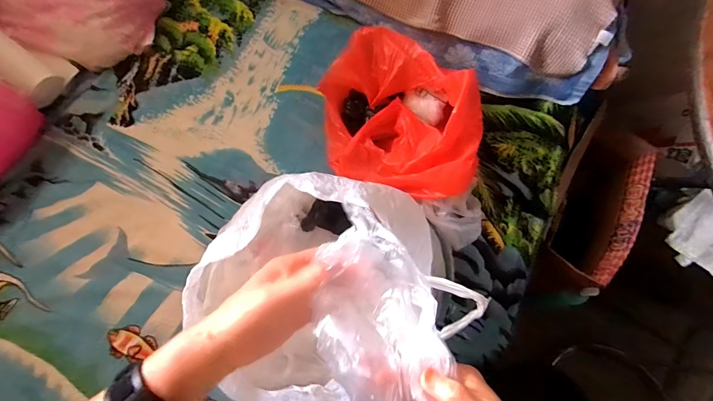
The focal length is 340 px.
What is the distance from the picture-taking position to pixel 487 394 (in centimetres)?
29.2

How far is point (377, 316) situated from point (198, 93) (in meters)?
0.577

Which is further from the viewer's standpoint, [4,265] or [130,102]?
[130,102]

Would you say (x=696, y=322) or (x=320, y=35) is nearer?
(x=320, y=35)

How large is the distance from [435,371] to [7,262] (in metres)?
0.682

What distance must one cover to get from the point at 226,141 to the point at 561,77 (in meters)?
0.629

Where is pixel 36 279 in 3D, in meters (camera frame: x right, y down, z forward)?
(-0.508, 0.125, 0.545)

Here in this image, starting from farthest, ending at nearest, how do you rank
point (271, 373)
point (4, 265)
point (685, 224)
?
point (685, 224) > point (4, 265) > point (271, 373)

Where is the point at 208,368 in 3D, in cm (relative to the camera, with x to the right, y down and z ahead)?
(-12.8, 14.6, 29.8)

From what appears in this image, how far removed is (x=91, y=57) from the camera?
639mm

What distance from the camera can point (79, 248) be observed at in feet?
1.881

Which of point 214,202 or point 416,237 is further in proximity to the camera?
point 214,202

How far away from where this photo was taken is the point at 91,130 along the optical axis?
0.635 metres

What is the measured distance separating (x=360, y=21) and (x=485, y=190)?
1.381 feet

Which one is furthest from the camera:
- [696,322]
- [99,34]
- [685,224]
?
[696,322]

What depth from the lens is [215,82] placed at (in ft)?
2.216

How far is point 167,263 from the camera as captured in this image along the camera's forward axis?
1.904 ft

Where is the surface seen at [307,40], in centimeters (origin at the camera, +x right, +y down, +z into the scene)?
(-10.1, -33.2, 71.2)

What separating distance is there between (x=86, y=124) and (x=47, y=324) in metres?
0.352

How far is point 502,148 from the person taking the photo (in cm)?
65.0

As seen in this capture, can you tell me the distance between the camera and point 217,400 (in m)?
0.518

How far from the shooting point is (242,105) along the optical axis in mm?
668

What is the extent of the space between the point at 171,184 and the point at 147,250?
0.121 meters
